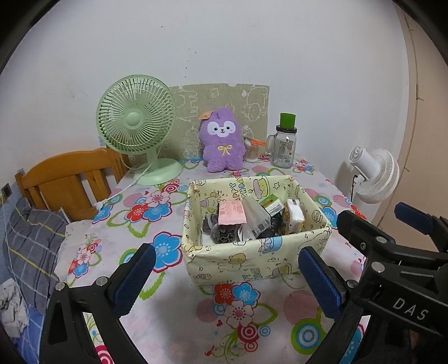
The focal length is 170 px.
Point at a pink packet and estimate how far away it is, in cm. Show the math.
Location: (232, 214)
Endpoints: (218, 213), (244, 212)
Apparent size = √((244 − 218)² + (213 − 212)²) = 26 px
Actual size ≈ 3.8 cm
Distance = focal length × actual size ÷ apparent size = 170 × 3.8 ÷ 26 = 24.8 cm
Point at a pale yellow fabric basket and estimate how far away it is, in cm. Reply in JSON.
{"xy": [269, 257], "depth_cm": 20.0}
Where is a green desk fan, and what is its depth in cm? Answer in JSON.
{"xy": [136, 112], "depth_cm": 33.3}
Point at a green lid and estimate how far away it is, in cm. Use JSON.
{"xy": [287, 119], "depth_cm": 49.0}
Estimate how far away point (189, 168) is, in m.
0.579
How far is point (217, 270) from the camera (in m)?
0.204
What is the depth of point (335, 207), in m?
0.388
